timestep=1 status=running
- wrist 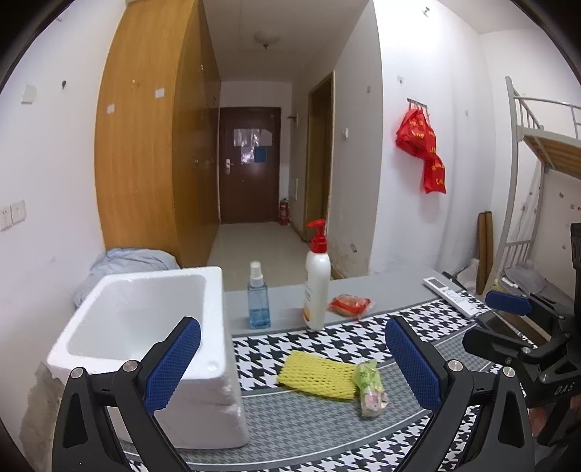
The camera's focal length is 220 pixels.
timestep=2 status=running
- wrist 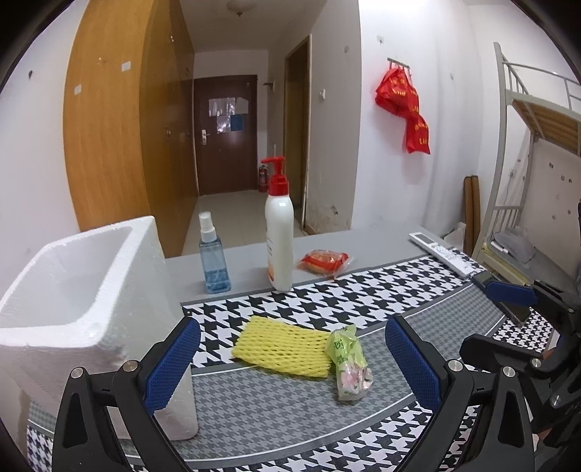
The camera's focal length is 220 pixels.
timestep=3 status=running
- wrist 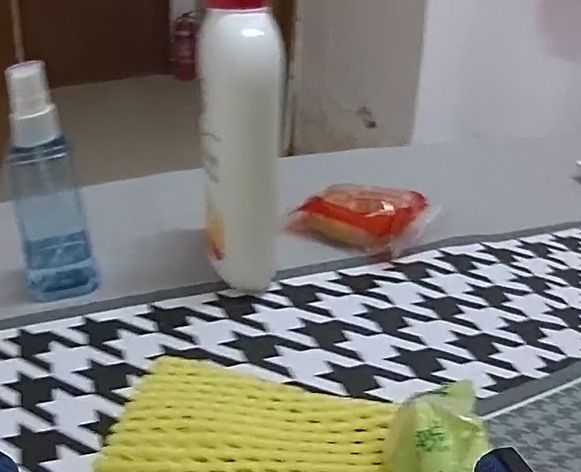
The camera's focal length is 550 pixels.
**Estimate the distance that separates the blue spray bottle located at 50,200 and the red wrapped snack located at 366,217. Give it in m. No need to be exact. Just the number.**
0.2

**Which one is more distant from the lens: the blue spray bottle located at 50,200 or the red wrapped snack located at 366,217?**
red wrapped snack

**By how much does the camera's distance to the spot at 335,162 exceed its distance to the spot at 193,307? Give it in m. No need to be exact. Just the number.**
0.2

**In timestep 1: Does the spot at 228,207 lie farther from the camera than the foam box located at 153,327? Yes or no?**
Yes

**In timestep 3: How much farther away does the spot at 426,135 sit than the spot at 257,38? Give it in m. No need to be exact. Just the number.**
1.2

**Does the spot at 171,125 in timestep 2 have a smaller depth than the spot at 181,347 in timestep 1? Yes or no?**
No

